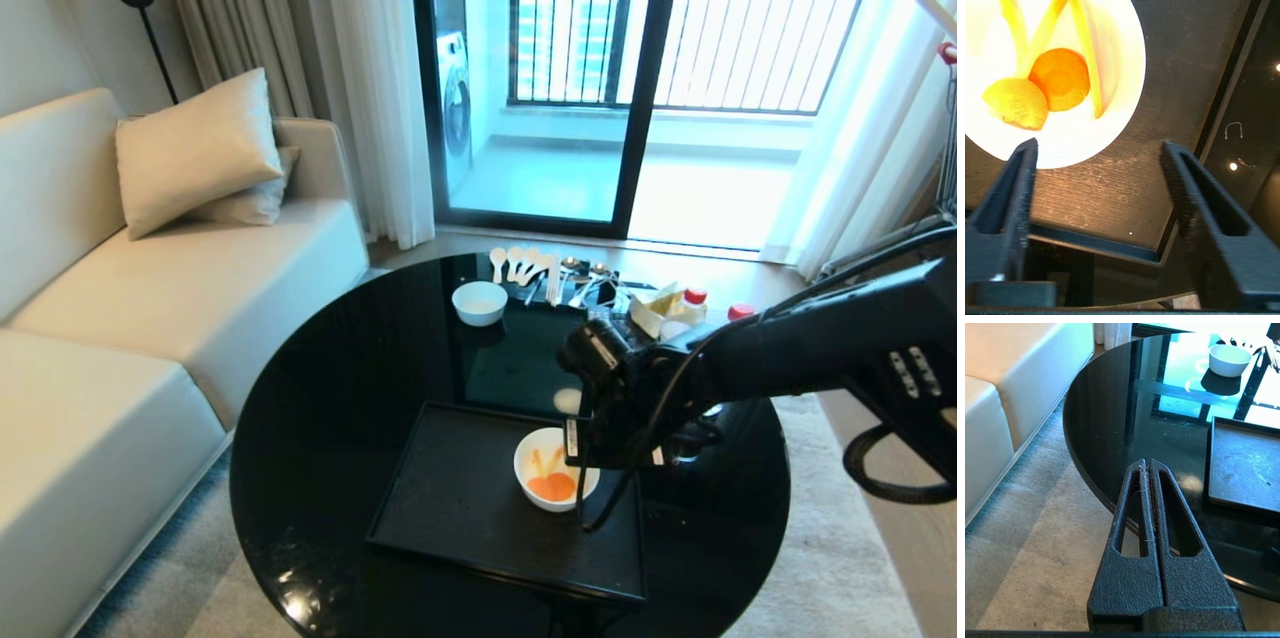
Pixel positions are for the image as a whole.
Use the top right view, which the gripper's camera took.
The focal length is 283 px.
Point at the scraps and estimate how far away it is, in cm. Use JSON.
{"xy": [1060, 78], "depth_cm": 19.5}
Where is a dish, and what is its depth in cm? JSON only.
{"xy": [972, 65], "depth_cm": 18.6}
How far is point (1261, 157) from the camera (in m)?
0.214
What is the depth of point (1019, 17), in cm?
18.7
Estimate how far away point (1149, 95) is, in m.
0.204
